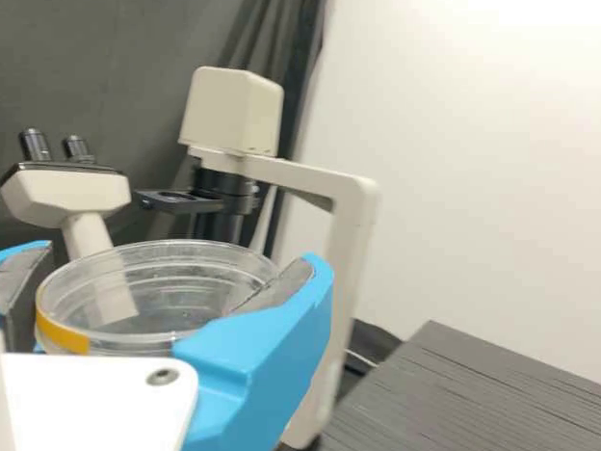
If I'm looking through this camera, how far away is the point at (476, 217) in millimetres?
Around 855 millimetres.
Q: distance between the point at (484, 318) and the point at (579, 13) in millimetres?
Around 575 millimetres.
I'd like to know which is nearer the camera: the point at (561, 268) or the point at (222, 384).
The point at (222, 384).
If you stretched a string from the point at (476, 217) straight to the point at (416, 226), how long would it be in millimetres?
Around 118 millimetres.
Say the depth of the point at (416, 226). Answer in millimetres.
Around 914 millimetres.
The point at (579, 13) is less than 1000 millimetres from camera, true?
Yes.
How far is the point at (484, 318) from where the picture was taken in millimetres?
Around 859 millimetres.
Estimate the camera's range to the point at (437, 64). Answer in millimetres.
Around 873 millimetres.
